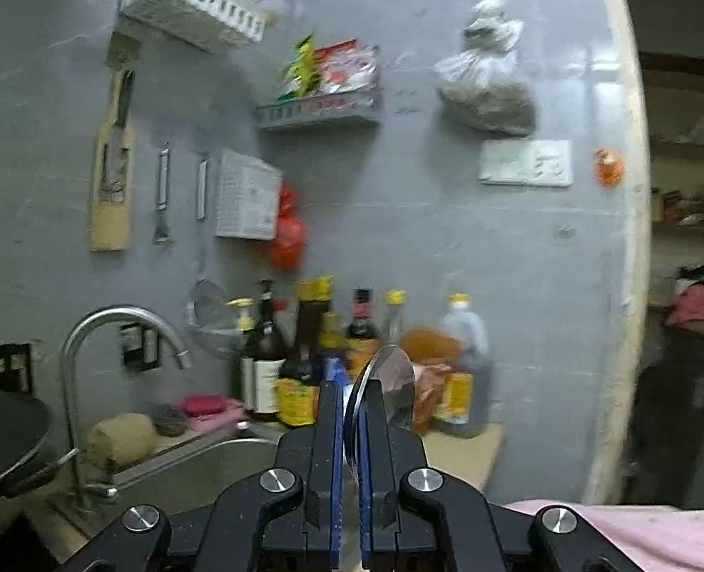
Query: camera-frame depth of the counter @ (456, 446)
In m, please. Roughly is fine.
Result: 0.70 metres
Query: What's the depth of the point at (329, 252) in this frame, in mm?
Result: 944 millimetres
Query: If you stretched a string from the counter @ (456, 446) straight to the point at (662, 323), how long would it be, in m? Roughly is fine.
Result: 1.54 metres
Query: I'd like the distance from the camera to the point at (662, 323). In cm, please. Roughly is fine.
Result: 162 centimetres
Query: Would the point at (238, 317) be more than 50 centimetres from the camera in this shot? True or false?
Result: true
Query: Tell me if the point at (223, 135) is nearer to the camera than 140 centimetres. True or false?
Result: true
